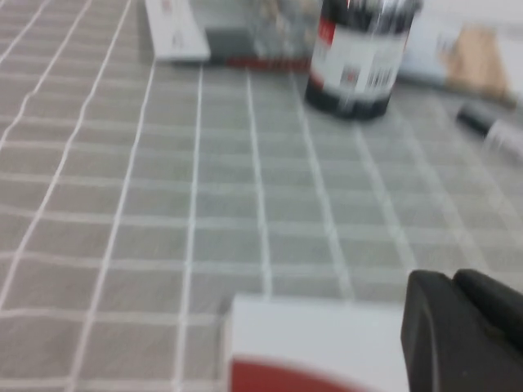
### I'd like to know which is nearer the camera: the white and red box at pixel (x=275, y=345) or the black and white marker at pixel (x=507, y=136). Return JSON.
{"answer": "white and red box"}

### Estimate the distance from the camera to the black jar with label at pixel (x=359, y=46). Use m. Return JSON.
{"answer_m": 0.428}

